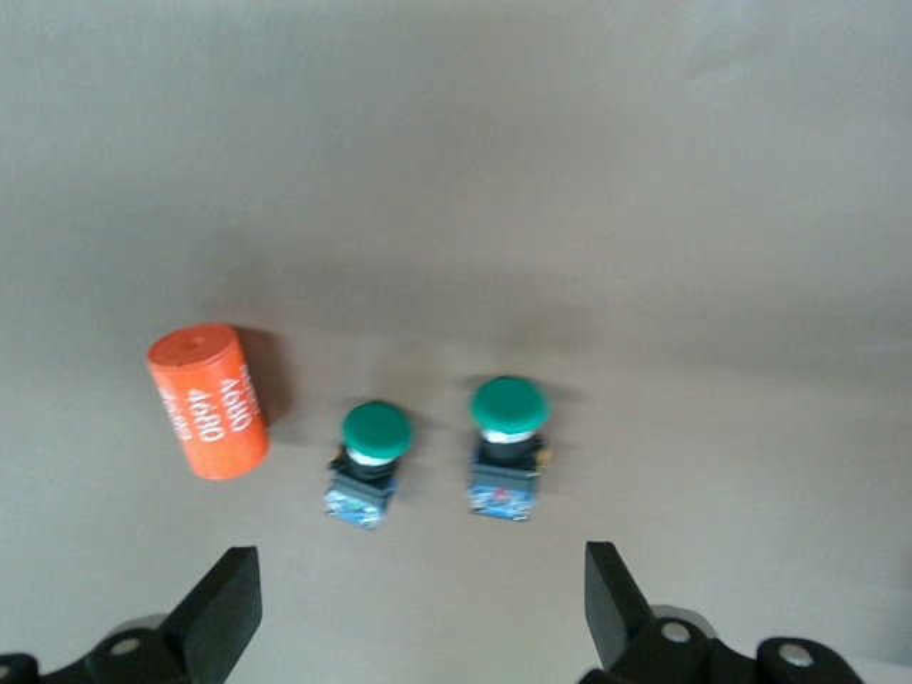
Prompt: Could you tell me how long the orange can is in the real world (mm)? A rough figure will do. Digits only.
Response: 89

Prompt: Grasp planning: width of the orange can (mm)? A rough figure will do. Digits only.
Response: 45

Prompt: The green-capped button near <375, 428> less wide than 24 millimeters? Reply YES or NO.
Response: NO

